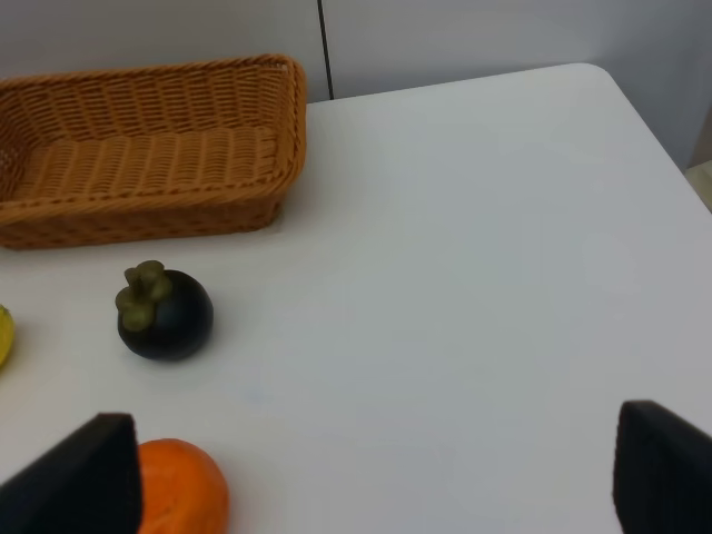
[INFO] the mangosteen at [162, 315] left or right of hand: left
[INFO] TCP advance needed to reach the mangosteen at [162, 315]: 29.9 cm
